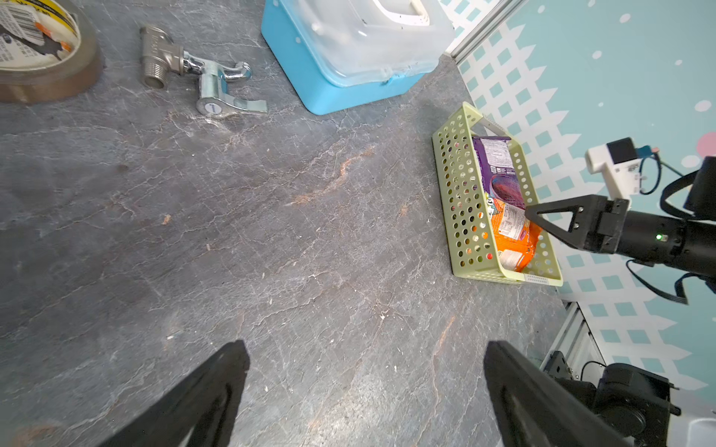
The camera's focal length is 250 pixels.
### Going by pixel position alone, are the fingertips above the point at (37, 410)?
Yep

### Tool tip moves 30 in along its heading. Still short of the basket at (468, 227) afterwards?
Nope

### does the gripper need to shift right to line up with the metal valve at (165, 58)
Nope

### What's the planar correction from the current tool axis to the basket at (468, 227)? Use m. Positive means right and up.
[0.167, -0.102]

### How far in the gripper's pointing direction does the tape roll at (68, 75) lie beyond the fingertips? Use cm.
15.7

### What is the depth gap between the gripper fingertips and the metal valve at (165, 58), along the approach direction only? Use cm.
21.5

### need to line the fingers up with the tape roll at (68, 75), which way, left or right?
left

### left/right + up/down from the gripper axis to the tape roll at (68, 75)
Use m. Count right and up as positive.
[-0.228, 0.092]

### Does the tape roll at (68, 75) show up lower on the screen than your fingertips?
Nope

